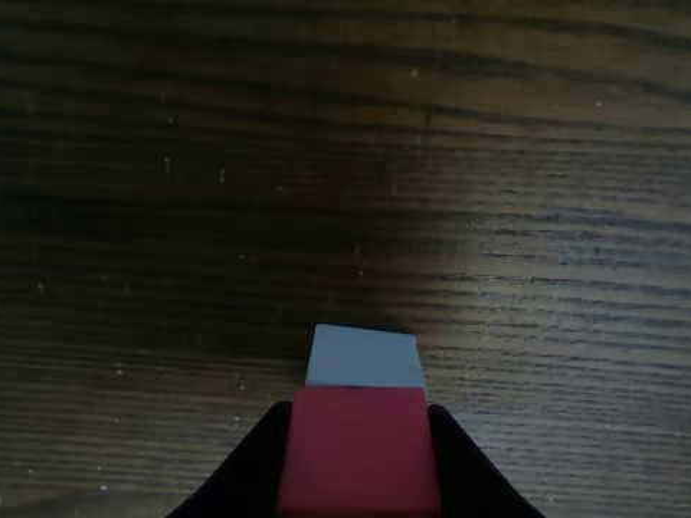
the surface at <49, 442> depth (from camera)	5.3 in
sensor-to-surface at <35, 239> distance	4.6 in
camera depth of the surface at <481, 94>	4.0 in
